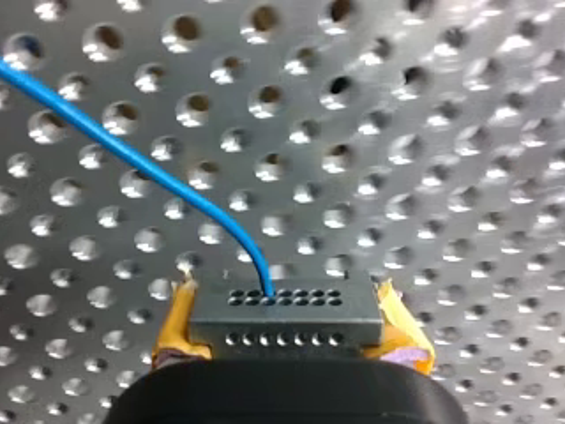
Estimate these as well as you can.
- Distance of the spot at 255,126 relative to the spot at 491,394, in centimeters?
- approx. 15.9cm
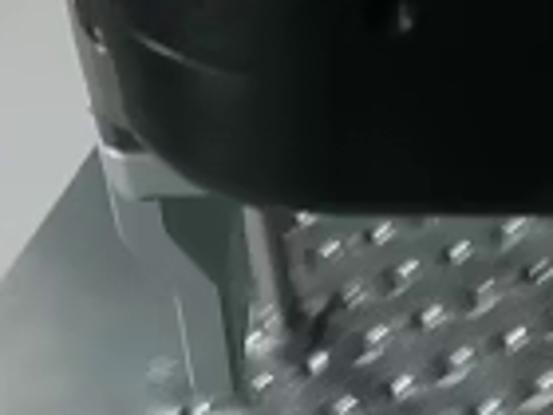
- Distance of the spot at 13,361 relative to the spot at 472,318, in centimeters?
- approx. 10.6cm
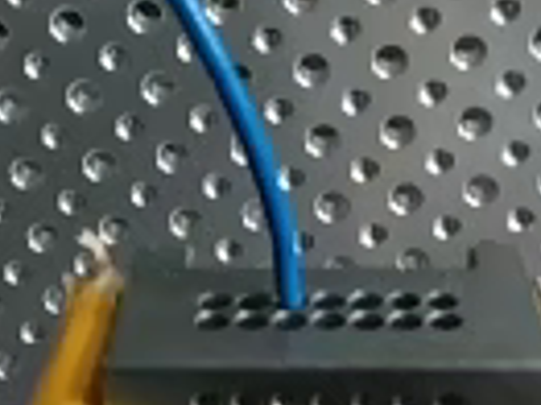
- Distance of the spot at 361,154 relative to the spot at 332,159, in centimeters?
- approx. 0.8cm
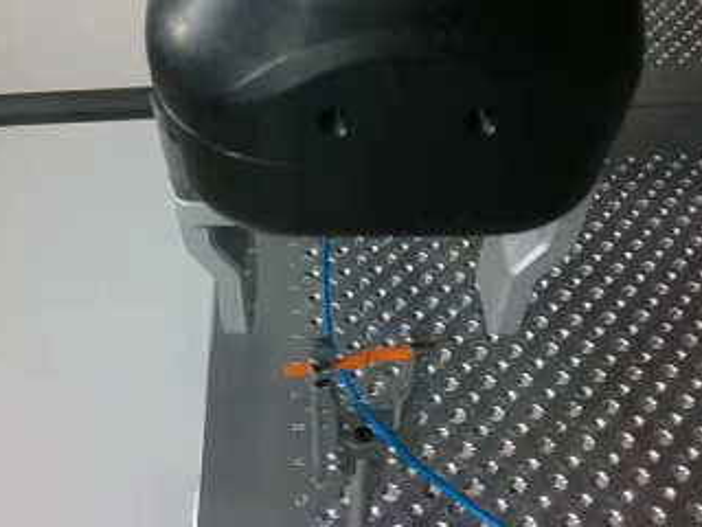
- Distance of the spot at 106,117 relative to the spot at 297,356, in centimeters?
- approx. 38.0cm
